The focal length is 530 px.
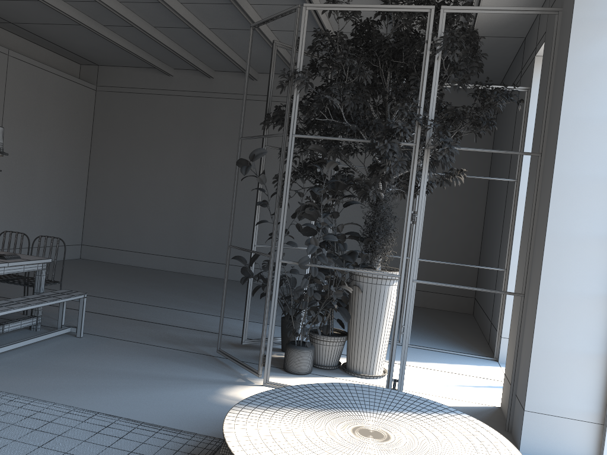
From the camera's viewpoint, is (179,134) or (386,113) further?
(179,134)

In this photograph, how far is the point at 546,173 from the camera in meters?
4.05

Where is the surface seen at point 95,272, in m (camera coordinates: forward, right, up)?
(10.10, -4.00, -0.86)

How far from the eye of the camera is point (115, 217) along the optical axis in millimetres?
11597

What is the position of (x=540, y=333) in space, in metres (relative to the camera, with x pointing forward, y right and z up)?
(3.84, 1.73, -0.77)

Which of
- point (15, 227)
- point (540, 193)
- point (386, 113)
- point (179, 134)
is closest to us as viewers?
point (540, 193)

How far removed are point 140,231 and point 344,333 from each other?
7.14m

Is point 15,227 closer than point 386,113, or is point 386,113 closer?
point 386,113

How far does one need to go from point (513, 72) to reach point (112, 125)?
821cm

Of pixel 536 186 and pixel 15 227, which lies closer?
pixel 536 186

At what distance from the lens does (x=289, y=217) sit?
10.7 meters

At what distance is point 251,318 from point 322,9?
441cm

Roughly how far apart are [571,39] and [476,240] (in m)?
6.45

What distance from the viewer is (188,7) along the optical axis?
7.54 meters

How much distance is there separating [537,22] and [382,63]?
8.70 feet

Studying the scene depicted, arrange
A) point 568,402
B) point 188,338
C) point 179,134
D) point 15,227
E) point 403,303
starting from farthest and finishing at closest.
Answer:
point 179,134 > point 15,227 > point 403,303 > point 188,338 > point 568,402

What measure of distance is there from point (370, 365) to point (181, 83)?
8117mm

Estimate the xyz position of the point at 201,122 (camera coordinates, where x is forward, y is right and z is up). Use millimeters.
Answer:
(11122, -2163, 2226)

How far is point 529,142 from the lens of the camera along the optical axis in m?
6.38

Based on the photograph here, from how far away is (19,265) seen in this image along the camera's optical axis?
5.31m

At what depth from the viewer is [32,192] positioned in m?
10.2

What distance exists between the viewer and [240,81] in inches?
430

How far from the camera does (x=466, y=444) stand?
302 centimetres
